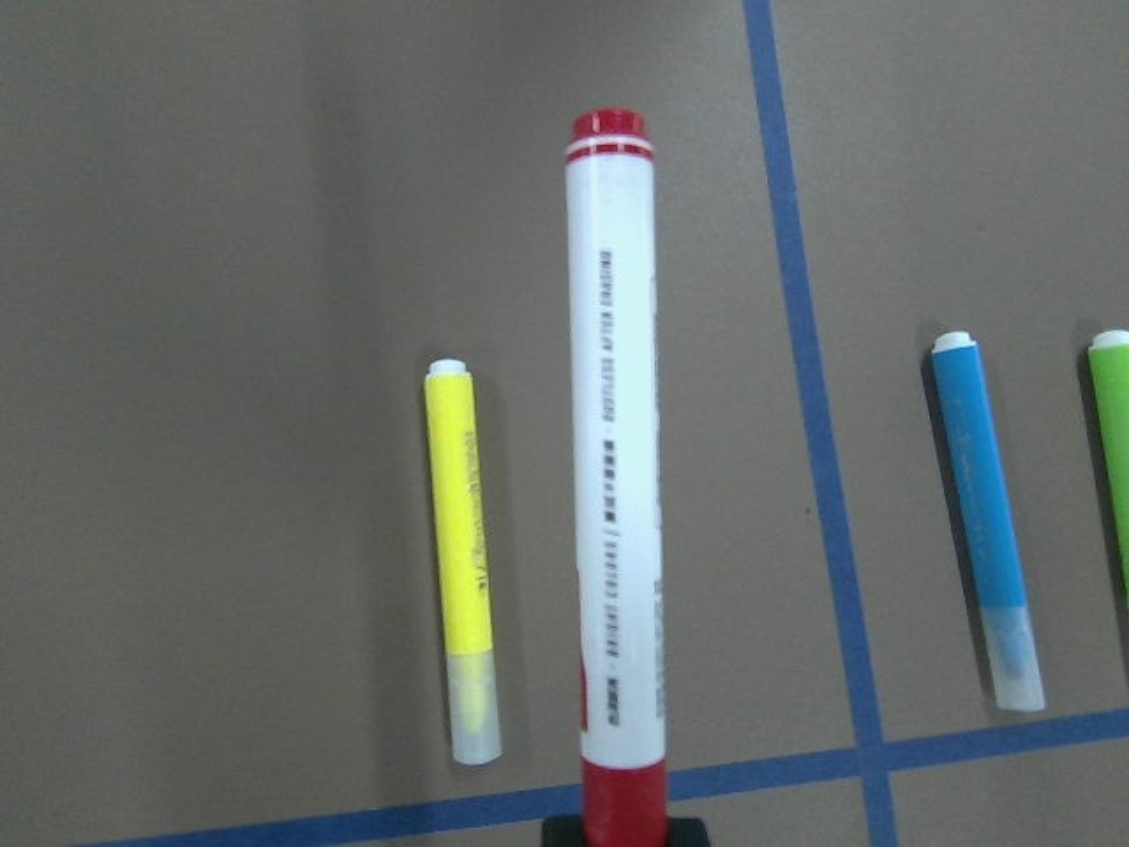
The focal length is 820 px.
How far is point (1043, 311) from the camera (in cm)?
30.5
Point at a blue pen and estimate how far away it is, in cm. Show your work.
Position in the image: (962, 389)
Opposite edges: (951, 332), (1023, 710)
Span in the image = √((1023 - 951)² + (710 - 332)²) = 385 px
True span ≈ 13.4 cm
Distance = focal length × true span / span in the image = 820 × 13.4 / 385 = 28.5 cm
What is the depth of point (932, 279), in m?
0.302
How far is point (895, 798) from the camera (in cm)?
28.9
